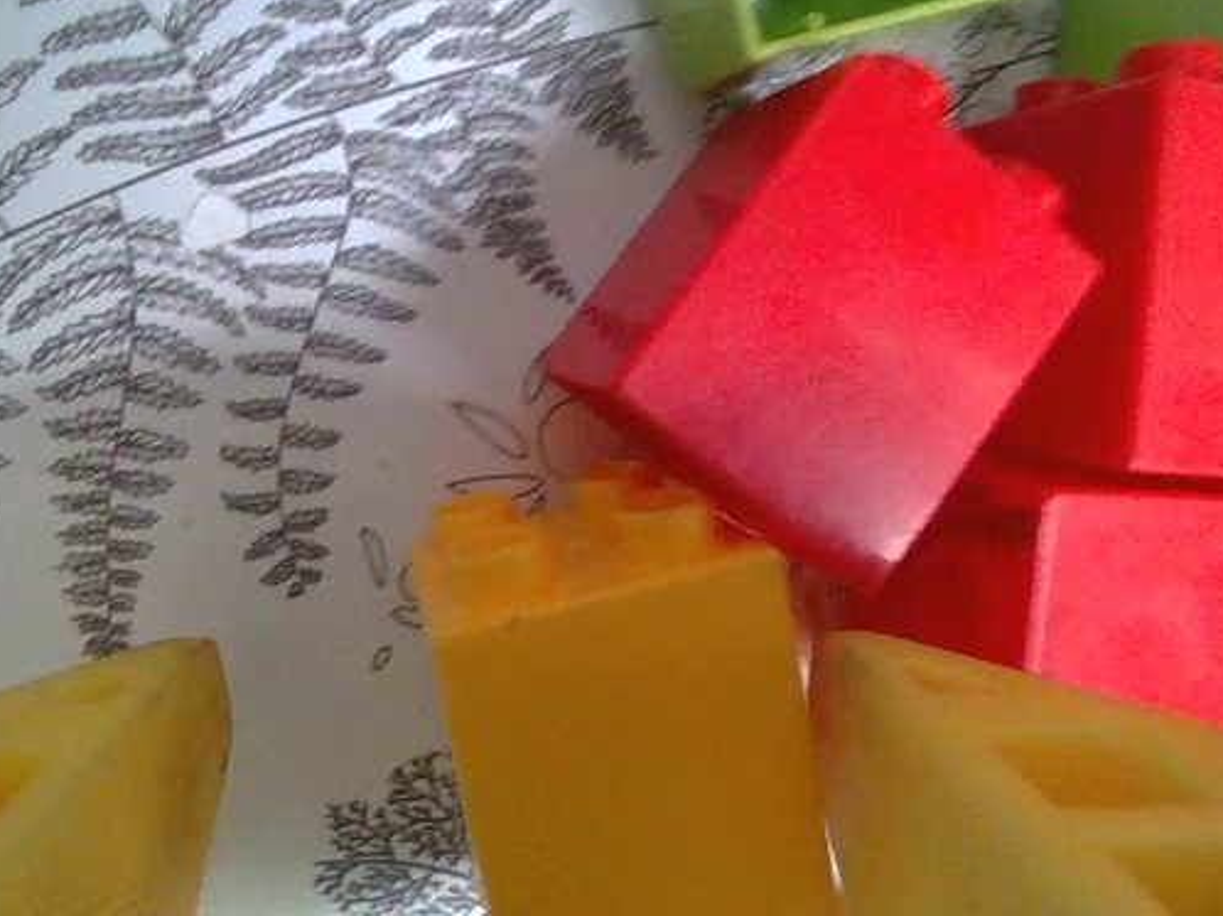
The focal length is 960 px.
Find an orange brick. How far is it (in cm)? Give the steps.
Location: (620, 769)
Edges: (450, 728), (800, 679)
Size in pixels = sqrt((800 - 450)^2 + (728 - 679)^2) = 353 px
Physical size: about 3.0 cm
Depth = focal length * physical size / size in pixels = 960 * 3.0 / 353 = 8.2 cm
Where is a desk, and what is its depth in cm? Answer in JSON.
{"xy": [74, 229], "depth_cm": 10.3}
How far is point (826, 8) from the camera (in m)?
0.11
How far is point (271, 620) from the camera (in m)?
0.11
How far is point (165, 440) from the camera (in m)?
0.10
